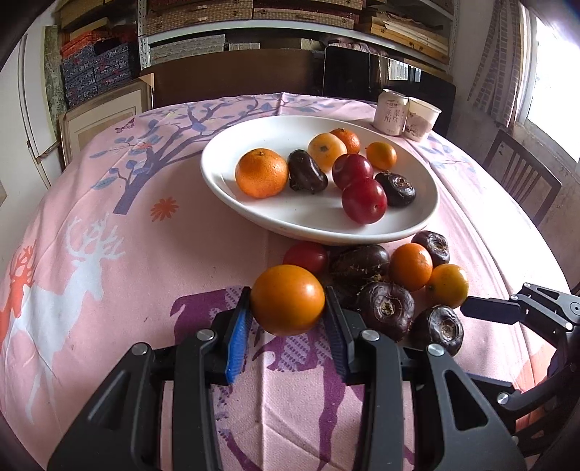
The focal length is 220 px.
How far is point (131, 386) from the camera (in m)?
0.045
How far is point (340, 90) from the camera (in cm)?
93.8
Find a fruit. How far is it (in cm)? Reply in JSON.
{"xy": [286, 296], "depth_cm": 9.6}
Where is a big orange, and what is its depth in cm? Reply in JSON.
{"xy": [411, 263], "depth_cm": 13.5}
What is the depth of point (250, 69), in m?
0.852
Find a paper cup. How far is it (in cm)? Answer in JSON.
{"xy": [421, 116], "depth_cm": 33.1}
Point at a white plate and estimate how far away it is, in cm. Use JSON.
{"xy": [297, 215], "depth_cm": 18.9}
